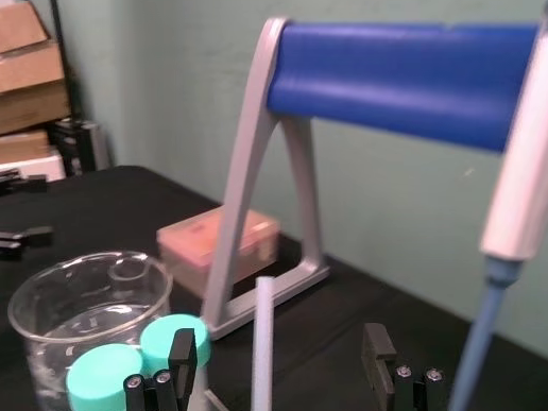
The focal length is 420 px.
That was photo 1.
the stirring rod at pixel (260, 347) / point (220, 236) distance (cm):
20.6
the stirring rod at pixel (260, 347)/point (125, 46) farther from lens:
point (125, 46)
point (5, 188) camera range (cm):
39.9
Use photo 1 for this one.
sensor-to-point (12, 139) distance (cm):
159.4
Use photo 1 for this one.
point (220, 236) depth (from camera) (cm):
36.9
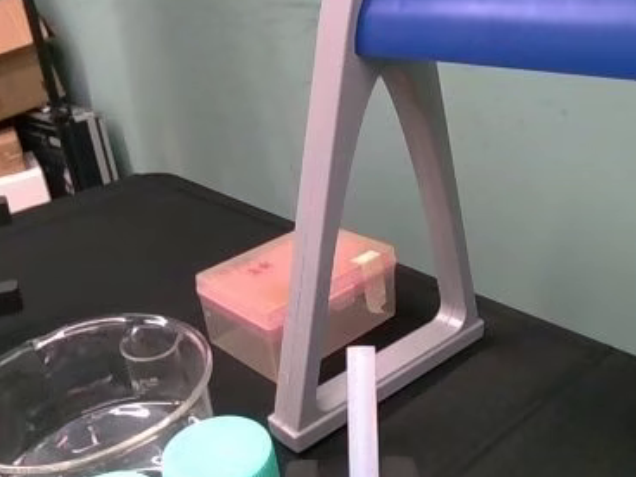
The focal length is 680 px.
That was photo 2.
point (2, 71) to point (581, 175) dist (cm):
152.2
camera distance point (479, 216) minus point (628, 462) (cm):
52.1
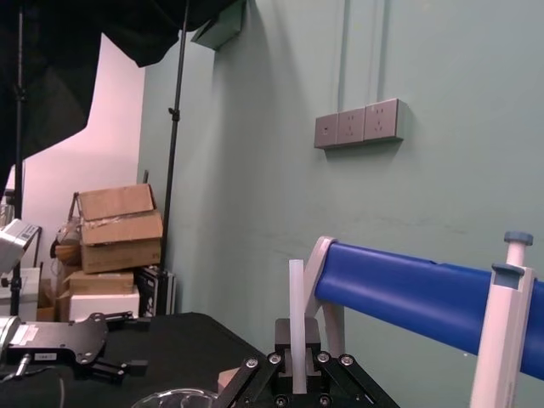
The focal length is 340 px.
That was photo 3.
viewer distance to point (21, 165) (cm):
105.6
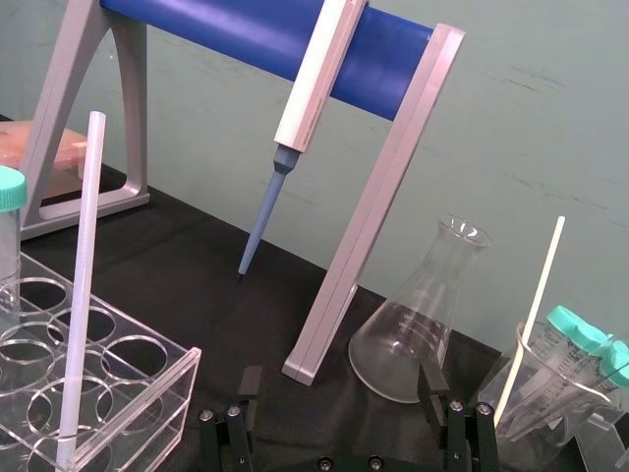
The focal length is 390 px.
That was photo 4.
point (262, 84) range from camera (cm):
71.2
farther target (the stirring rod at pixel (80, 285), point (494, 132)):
point (494, 132)
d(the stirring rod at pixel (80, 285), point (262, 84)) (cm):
63.0
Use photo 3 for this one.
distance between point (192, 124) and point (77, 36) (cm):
65.9
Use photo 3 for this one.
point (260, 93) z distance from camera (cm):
128.1
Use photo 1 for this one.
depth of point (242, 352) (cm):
37.4
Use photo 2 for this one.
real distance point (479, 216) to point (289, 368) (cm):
55.5
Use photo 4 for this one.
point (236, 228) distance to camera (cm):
49.7
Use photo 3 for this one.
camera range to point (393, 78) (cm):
81.7
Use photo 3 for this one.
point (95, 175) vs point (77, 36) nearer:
point (77, 36)
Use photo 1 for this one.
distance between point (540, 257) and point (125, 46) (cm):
130.8
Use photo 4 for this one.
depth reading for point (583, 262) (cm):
61.7
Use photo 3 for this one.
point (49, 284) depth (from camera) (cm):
233.3
